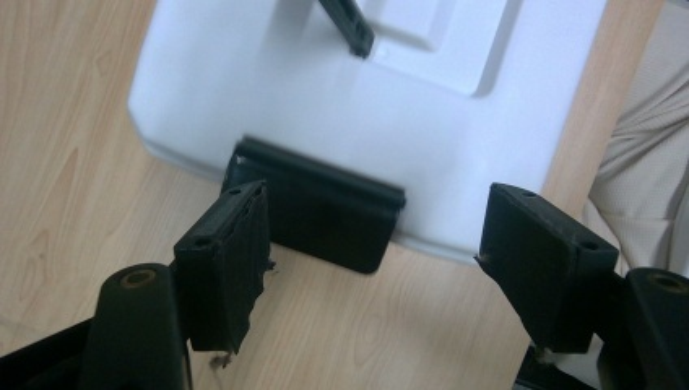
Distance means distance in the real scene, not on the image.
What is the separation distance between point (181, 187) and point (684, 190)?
17.13 inches

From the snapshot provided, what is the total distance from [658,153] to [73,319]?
1.732 feet

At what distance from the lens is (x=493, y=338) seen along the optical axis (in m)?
0.284

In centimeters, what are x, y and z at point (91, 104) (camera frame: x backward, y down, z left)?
(-29.0, -7.5, 21.0)

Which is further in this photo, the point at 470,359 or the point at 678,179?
the point at 678,179

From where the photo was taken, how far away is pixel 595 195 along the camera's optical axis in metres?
0.336

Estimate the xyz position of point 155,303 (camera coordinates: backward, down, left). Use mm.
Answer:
(-61, 19, 33)

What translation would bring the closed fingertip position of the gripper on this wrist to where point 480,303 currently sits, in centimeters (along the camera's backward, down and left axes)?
(-17.1, 8.0, -10.0)

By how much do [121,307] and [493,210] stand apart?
0.296 feet

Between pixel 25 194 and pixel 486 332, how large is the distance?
1.304 feet

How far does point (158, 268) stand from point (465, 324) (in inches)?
10.56

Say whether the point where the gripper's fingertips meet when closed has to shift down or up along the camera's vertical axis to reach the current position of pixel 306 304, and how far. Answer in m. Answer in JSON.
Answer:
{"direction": "down", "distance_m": 0.082}

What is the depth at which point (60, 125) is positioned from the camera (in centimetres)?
29.1

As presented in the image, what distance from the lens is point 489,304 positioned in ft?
0.932

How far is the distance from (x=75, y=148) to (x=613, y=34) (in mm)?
452

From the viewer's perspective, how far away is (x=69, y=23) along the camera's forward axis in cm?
29.0

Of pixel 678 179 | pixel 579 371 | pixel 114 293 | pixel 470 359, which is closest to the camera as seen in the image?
pixel 114 293

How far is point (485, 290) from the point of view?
28.4cm

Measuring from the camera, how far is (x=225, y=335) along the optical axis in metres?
0.073

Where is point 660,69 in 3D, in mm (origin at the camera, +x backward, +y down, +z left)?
(-320, -115, -288)

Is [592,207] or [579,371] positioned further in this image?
[579,371]

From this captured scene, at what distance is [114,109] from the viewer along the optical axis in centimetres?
29.0

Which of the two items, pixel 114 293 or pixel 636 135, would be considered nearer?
pixel 114 293

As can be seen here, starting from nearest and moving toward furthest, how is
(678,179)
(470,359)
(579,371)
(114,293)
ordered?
(114,293), (470,359), (678,179), (579,371)

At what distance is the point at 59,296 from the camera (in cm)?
29.1

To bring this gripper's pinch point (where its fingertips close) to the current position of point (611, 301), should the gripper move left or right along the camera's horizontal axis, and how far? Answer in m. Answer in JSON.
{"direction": "right", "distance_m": 0.044}

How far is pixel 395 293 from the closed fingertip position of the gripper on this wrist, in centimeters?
18.8
